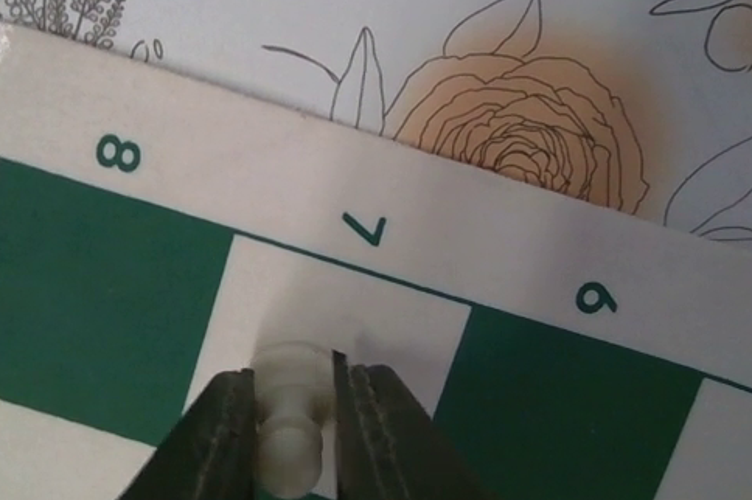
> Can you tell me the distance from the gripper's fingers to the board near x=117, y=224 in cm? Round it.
4 cm.
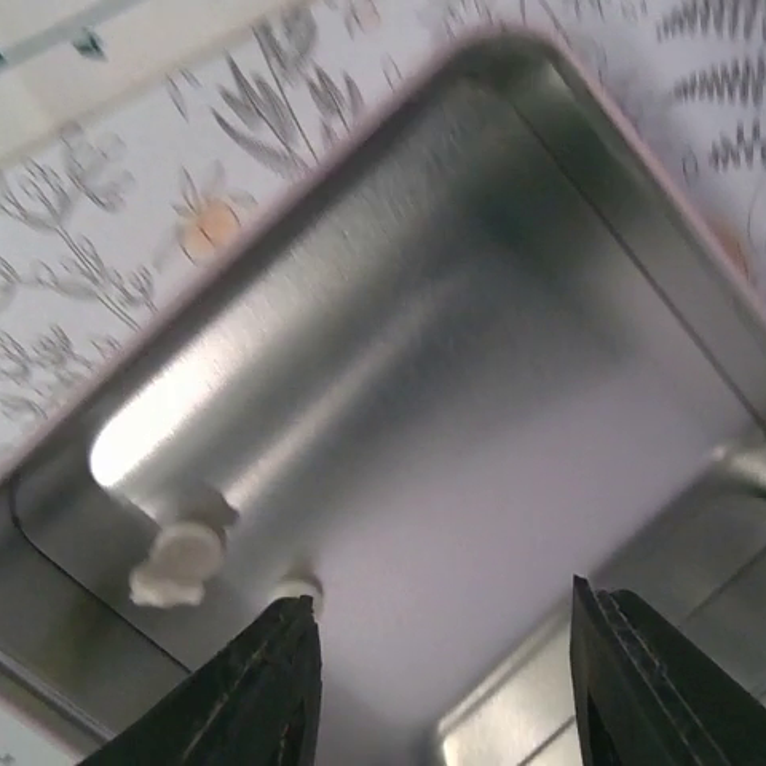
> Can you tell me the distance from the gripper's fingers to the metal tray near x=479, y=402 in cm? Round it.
11 cm.
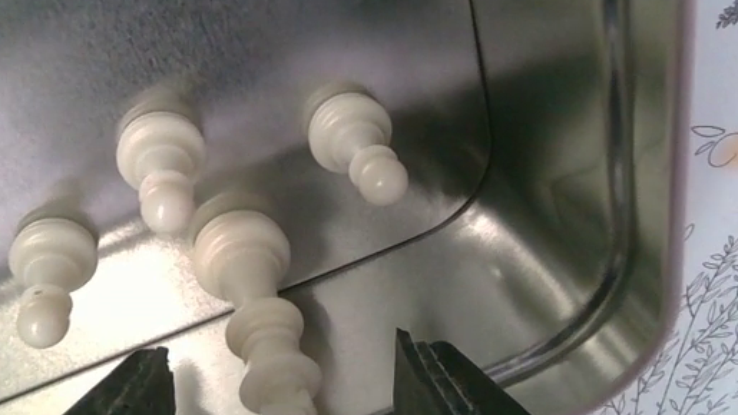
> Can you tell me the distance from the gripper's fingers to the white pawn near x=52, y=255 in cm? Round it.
5 cm.
